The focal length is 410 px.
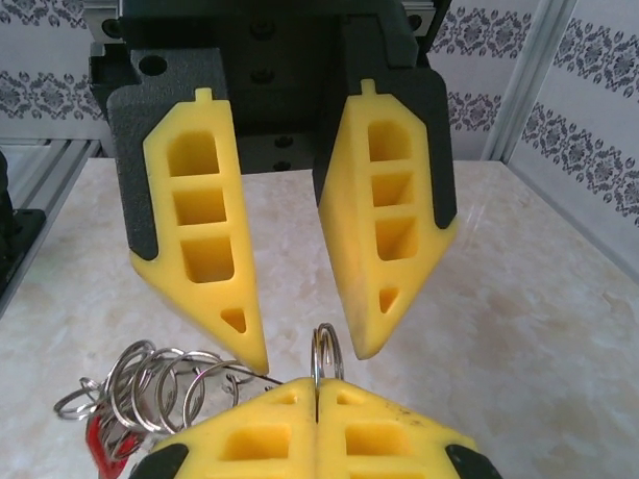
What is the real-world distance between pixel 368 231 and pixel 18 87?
71.4 cm

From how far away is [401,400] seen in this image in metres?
0.346

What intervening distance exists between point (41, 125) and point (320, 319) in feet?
1.829

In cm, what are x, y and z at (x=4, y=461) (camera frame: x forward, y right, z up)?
(27.5, -21.6, -15.3)

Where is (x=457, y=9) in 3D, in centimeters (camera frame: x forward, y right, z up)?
(64.9, 21.7, 36.3)

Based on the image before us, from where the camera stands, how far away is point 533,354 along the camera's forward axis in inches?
15.72

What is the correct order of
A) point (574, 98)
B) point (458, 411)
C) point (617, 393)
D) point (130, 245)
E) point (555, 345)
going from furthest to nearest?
point (574, 98), point (555, 345), point (617, 393), point (458, 411), point (130, 245)

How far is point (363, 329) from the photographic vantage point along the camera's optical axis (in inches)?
3.99

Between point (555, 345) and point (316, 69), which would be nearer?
point (316, 69)

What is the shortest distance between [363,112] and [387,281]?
0.042 meters

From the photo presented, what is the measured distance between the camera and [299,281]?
1.475 ft

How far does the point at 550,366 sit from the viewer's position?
0.391 metres

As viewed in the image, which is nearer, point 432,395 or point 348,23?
point 348,23

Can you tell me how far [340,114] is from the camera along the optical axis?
0.355ft

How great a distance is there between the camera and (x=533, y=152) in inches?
29.16

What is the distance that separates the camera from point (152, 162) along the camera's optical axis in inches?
3.55

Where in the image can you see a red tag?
(102, 456)
